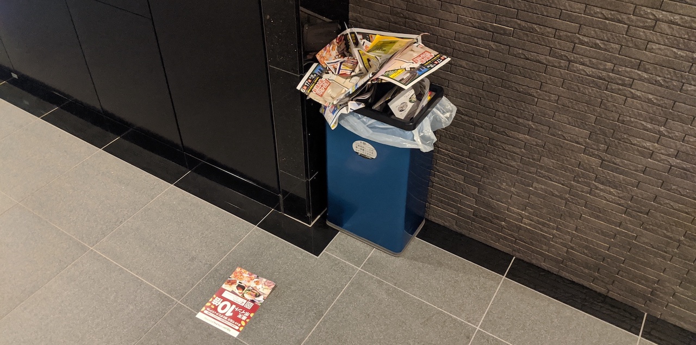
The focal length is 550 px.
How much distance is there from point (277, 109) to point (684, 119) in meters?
1.30

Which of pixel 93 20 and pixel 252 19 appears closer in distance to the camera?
pixel 252 19

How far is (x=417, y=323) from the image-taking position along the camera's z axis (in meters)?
1.94

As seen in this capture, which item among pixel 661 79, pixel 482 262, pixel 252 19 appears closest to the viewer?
pixel 661 79

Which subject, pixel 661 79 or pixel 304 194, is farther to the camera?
pixel 304 194

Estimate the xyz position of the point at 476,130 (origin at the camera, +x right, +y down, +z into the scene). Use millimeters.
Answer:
(461, -152, 1963)

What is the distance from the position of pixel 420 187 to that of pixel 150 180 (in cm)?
125

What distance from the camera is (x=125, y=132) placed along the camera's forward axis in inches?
106

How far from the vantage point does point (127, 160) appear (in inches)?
104

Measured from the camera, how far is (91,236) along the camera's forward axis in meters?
2.25

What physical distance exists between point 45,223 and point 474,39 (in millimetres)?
1880

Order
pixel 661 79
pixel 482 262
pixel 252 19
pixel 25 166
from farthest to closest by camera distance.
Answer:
pixel 25 166
pixel 482 262
pixel 252 19
pixel 661 79

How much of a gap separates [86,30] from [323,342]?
5.56 ft

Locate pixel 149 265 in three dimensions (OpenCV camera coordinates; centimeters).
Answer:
(-77, 36, 214)

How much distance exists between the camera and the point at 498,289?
2062 millimetres

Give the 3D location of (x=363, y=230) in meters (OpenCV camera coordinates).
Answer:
(0.06, 0.23, 2.21)

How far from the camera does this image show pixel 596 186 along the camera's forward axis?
182 cm

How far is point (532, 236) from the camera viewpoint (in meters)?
2.10

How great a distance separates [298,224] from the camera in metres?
2.32

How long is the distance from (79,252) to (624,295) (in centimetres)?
210

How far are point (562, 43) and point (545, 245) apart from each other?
32.0 inches

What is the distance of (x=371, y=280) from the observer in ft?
6.85

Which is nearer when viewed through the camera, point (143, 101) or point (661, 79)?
point (661, 79)
